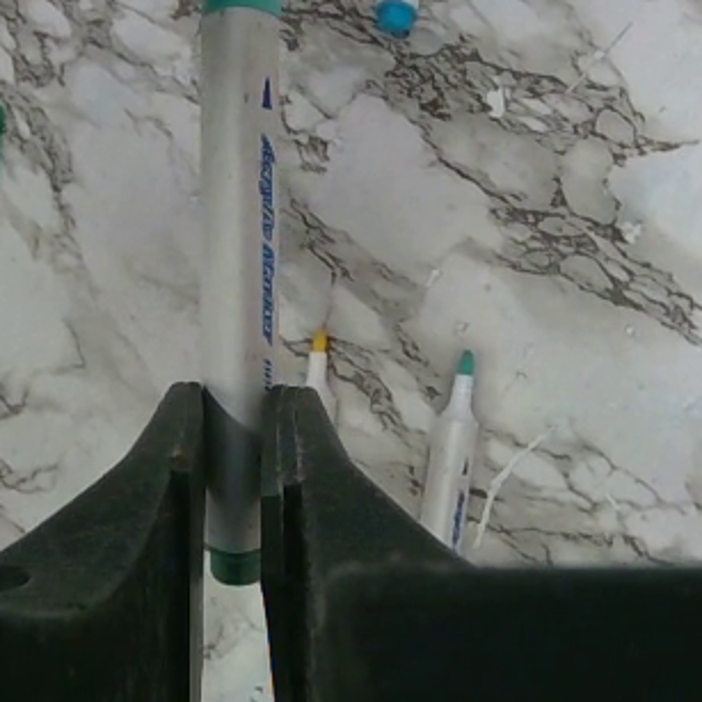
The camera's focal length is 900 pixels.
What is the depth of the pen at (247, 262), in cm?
14.8
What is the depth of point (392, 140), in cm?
28.2
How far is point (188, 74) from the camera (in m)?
0.30
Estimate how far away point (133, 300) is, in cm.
30.1
